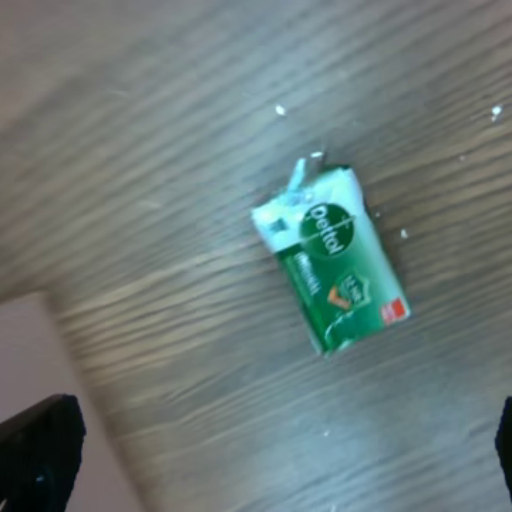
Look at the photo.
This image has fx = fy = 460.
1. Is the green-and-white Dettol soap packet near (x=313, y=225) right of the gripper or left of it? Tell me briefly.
Going by the photo, right.
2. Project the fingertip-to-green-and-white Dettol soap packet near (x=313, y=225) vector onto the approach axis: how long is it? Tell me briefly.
About 14.7 centimeters.
